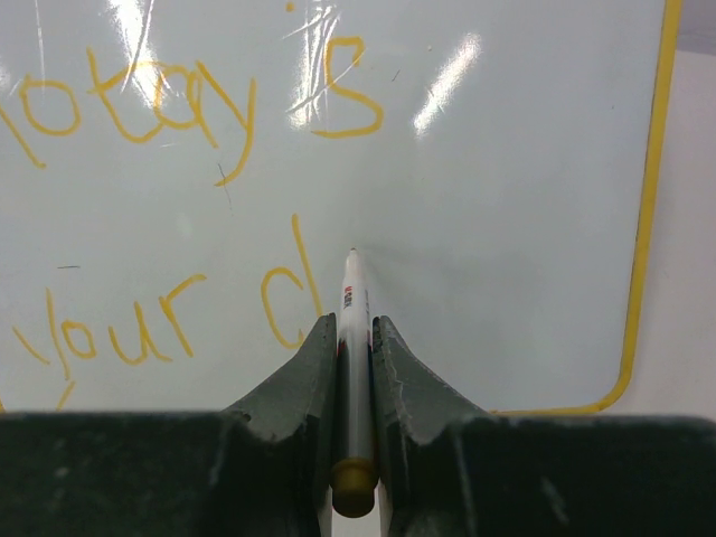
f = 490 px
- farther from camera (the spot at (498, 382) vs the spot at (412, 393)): spot at (498, 382)
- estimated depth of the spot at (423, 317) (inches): 9.6
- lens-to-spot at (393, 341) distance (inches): 4.6
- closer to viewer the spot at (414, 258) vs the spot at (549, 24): spot at (549, 24)
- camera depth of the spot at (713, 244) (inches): 14.1
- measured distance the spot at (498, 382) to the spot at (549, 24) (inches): 6.7
